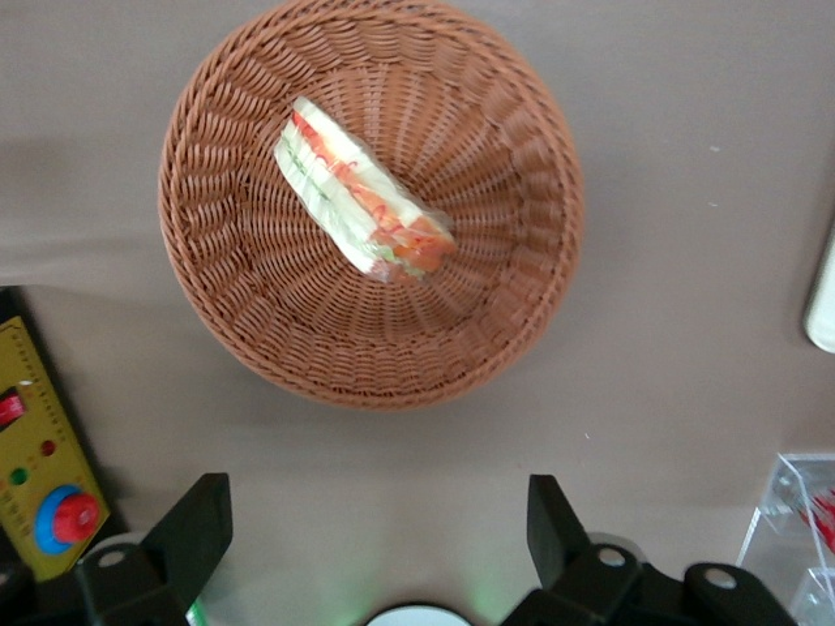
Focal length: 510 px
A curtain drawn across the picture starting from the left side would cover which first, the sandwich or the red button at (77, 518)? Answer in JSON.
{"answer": "the red button"}
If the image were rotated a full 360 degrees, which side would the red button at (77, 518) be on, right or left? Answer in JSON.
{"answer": "left"}
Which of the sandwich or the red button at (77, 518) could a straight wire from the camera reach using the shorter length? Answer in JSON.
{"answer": "the sandwich"}
